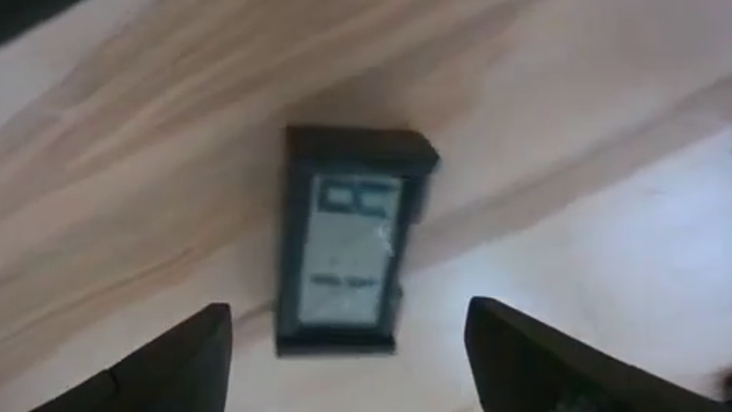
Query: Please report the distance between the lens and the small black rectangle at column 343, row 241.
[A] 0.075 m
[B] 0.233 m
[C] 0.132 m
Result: [C]
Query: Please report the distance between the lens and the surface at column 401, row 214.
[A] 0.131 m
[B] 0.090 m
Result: [A]
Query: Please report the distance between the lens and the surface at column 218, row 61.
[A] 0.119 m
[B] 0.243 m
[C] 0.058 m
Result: [A]
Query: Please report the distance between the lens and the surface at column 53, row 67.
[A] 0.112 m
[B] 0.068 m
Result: [A]
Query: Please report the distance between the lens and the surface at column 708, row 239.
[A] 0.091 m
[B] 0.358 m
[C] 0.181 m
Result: [C]
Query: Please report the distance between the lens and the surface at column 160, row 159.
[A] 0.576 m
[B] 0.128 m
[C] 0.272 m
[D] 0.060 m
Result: [B]
